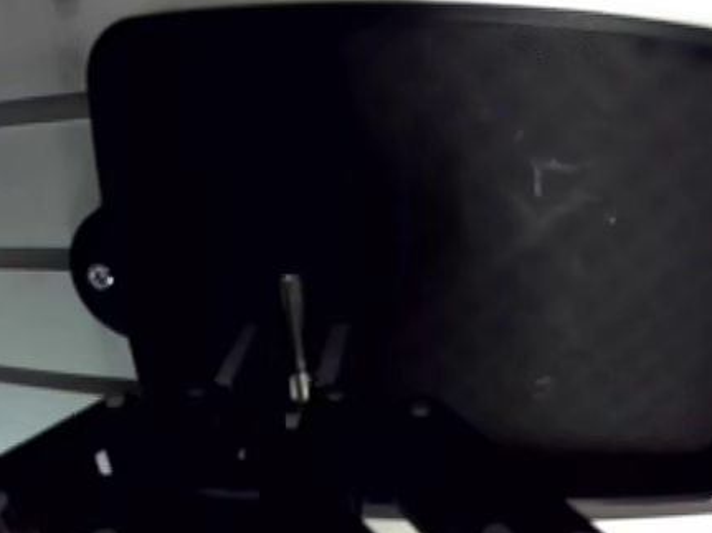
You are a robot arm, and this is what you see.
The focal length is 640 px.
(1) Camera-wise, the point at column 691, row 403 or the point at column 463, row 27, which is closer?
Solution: the point at column 463, row 27
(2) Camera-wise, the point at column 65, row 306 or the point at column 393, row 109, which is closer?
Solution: the point at column 393, row 109
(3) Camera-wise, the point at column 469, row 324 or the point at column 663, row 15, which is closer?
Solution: the point at column 663, row 15
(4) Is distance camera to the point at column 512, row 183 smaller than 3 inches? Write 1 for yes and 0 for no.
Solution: 0
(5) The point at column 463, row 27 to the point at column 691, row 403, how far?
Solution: 5 inches
